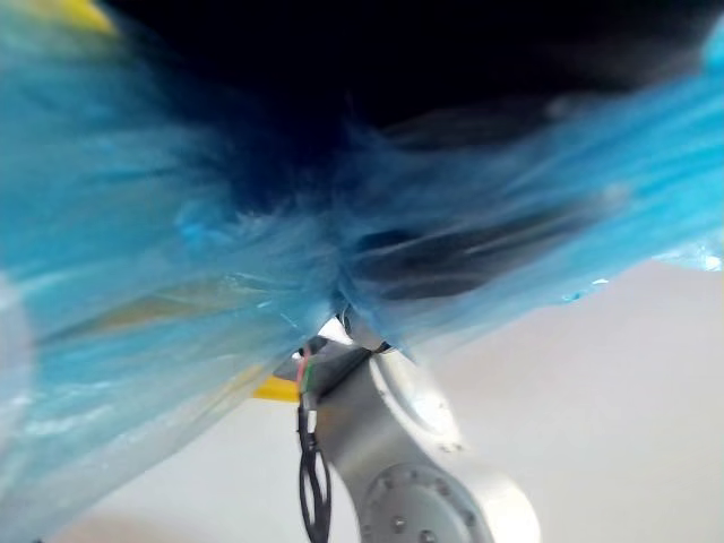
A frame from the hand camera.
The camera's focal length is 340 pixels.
- Judge whether the blue bag seen at (170, 283) lies more than 10 centimeters away from the camera.
- No
- Report the depth value at the spot at pixel (612, 405). Answer in cm. No need to be exact.
- 37 centimeters
- Determine whether the spot at pixel (125, 287) is positioned at a distance of less than 3.3 centimeters from the camera.
- No
- How far is the spot at pixel (217, 503) from the blue bag seen at (170, 283)? Answer in cm. No need to be exact.
- 61 centimeters
- what is distance between the spot at pixel (125, 287) and the spot at pixel (87, 412)
Answer in cm. No need to be exact.
- 3 centimeters
- Need depth of the spot at pixel (207, 299) from the camera. Answer in cm. No need to be exact.
- 7 centimeters
- I'd like the distance from the camera to the spot at pixel (87, 412). Answer in cm. No need to be exact.
- 7 centimeters
